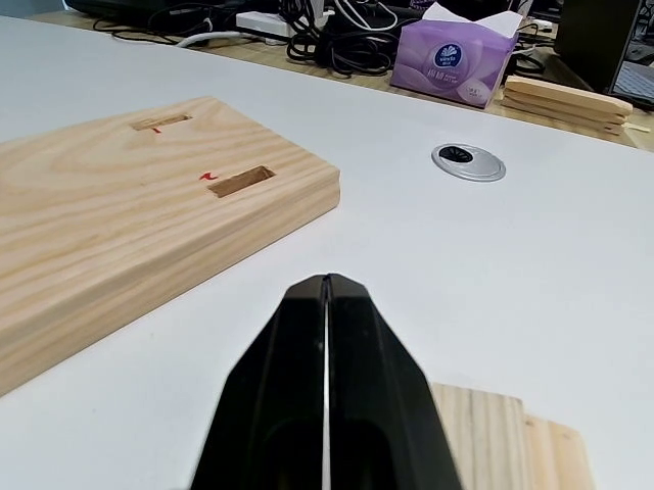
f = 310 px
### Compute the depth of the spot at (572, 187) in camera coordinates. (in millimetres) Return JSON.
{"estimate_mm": 237}

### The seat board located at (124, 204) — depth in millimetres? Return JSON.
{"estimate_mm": 141}

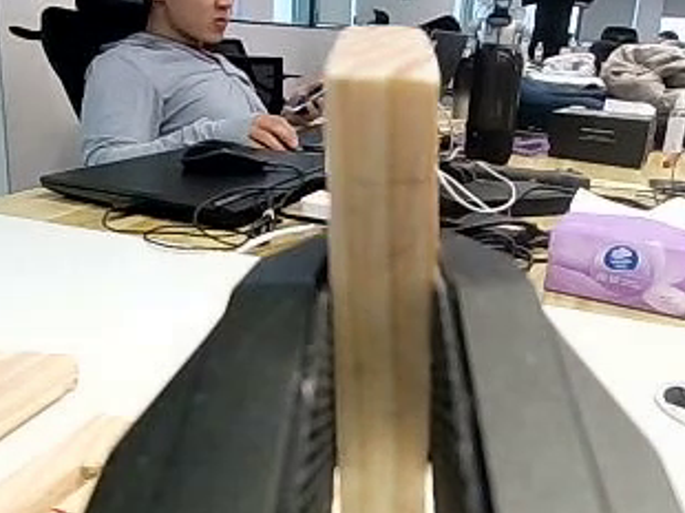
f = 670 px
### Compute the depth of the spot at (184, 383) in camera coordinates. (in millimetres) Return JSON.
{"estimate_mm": 70}

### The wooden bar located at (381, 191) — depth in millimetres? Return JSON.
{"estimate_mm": 77}

